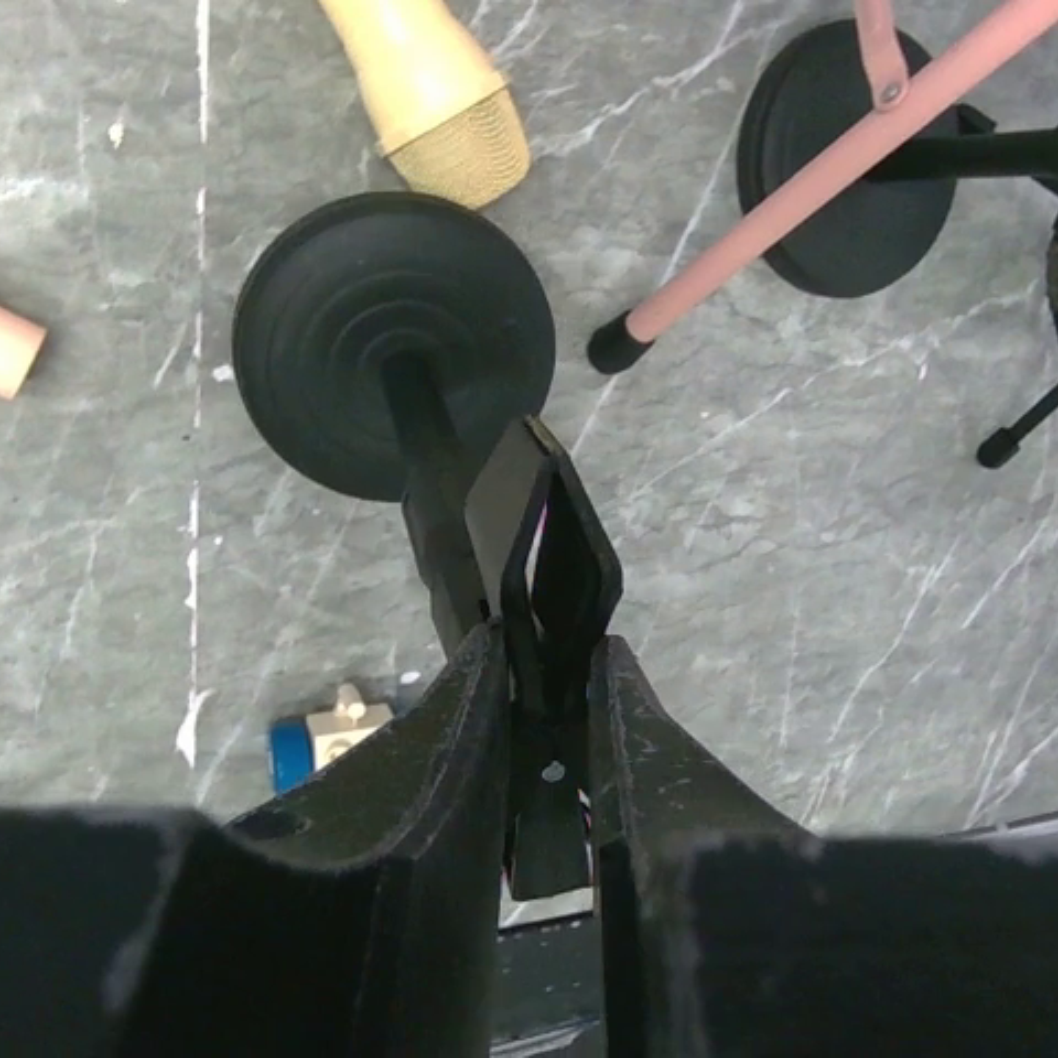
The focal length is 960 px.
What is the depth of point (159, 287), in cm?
31.9
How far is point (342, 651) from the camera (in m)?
0.382
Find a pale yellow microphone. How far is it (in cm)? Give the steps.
Pixel: (433, 89)
Opposite edges: (370, 116), (492, 65)
Size in pixels = √((492 - 370)² + (116 - 65)²) = 132 px
Real size ≈ 4.3 cm
Depth = focal length × real size / size in pixels = 960 × 4.3 / 132 = 31.3 cm
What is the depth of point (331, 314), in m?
0.304
